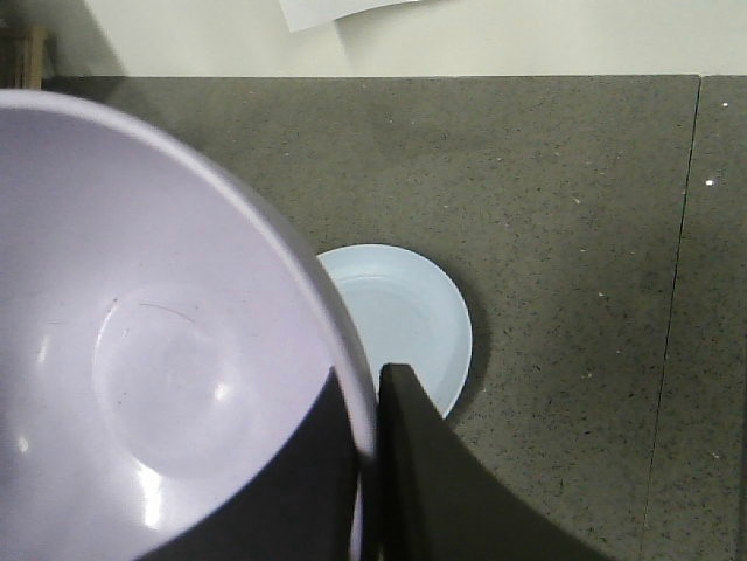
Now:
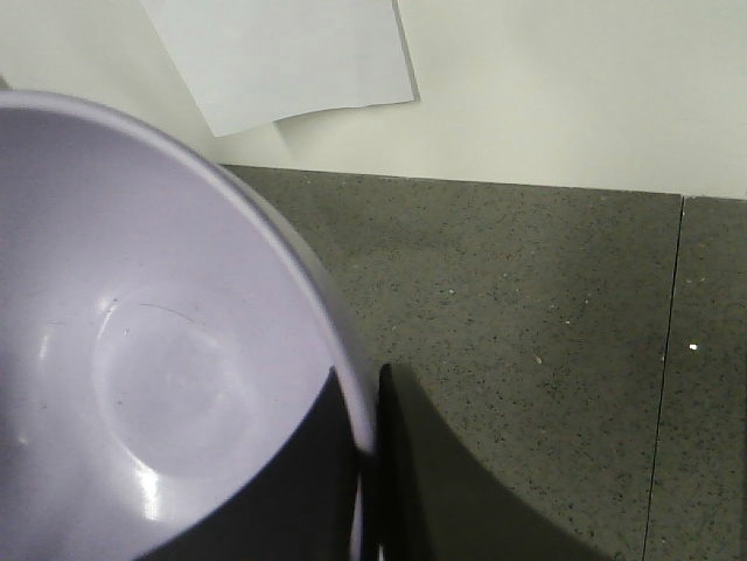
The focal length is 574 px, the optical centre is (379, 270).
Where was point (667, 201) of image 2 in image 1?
[686, 83]
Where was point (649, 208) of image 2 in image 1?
[670, 88]
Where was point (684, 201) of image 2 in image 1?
[701, 82]
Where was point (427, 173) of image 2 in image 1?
[472, 71]
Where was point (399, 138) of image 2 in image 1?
[450, 36]
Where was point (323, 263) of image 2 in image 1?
[381, 145]
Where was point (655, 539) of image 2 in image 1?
[674, 317]
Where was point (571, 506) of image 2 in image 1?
[603, 300]
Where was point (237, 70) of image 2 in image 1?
out of view
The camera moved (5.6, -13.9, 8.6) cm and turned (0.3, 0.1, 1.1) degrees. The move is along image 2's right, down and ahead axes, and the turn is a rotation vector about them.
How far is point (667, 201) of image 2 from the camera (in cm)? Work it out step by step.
Same point in image 1: (686, 83)
Lens distortion: small
With the camera's turn undone = (686, 83) rotated by (-0.3, -0.1, -1.1) degrees = (681, 81)
Parallax in y = 81 − 201 = -120 px
Pixels from centre = 81 − 270 = -189 px
Depth = (focal length × move down − pixels from centre × move ahead) / parallax = (574 × (-13.9) − (-189) × 8.6) / (-120) = (-7978.6 − (-1625.4)) / (-120) = -6353.2 / (-120) = 52.9 cm
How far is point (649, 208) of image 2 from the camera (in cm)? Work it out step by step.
Same point in image 1: (670, 88)
Lens distortion: small
With the camera's turn undone = (670, 88) rotated by (-0.3, -0.1, -1.1) degrees = (665, 86)
Parallax in y = 86 − 208 = -122 px
Pixels from centre = 86 − 270 = -184 px
Depth = (focal length × move down − pixels from centre × move ahead) / parallax = (574 × (-13.9) − (-184) × 8.6) / (-122) = (-7978.6 − (-1582.4)) / (-122) = -6396.2 / (-122) = 52.4 cm
